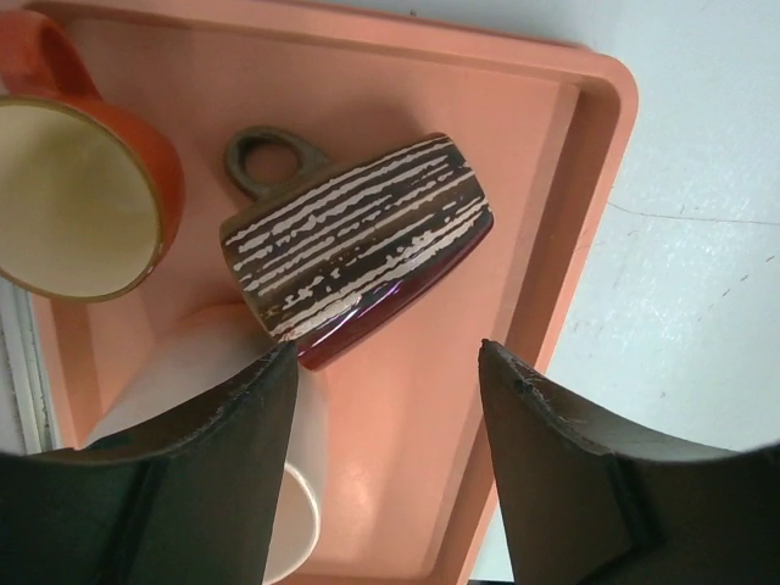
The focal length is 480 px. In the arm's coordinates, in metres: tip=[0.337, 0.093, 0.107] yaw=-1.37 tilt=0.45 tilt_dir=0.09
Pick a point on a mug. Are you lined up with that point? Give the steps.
Mug: at (336, 246)
Where the gripper would land: (386, 322)
Offset right in the image ≈ -0.014 m
Offset up in the image ≈ 0.029 m
Image right, in the arm's axes = (cos(yaw), sin(yaw)) = (cos(-1.37), sin(-1.37)) = (0.199, -0.980)
Image up, in the arm's axes = (-sin(yaw), cos(yaw)) = (0.980, 0.199)
Move = offset right * image right + offset up * image up = -0.014 * (0.199, -0.980) + 0.029 * (0.980, 0.199) = (0.026, 0.019) m
Target = tip + move = (0.337, 0.093) + (0.026, 0.019) = (0.363, 0.112) m
Distance to move = sqrt(0.026^2 + 0.019^2) = 0.032 m
Lined up (within 0.02 m)? 0.032 >= 0.02, so no
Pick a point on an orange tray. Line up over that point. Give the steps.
Orange tray: at (540, 115)
Where the gripper would land: (386, 322)
Offset right in the image ≈ 0.067 m
Offset up in the image ≈ 0.064 m
Image right, in the arm's axes = (cos(yaw), sin(yaw)) = (cos(-1.37), sin(-1.37)) = (0.199, -0.980)
Image up, in the arm's axes = (-sin(yaw), cos(yaw)) = (0.980, 0.199)
Move = offset right * image right + offset up * image up = 0.067 * (0.199, -0.980) + 0.064 * (0.980, 0.199) = (0.076, -0.053) m
Target = tip + move = (0.337, 0.093) + (0.076, -0.053) = (0.413, 0.040) m
Distance to move = sqrt(0.076^2 + (-0.053)^2) = 0.093 m
Lined up to begin with (within 0.02 m)? 0.093 >= 0.02, so no
